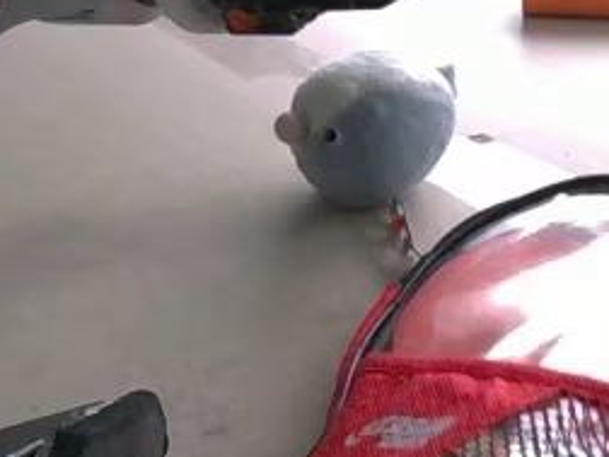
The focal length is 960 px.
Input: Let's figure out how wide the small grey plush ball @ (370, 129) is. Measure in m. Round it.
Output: 0.07 m
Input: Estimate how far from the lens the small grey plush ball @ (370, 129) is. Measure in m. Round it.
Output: 0.38 m
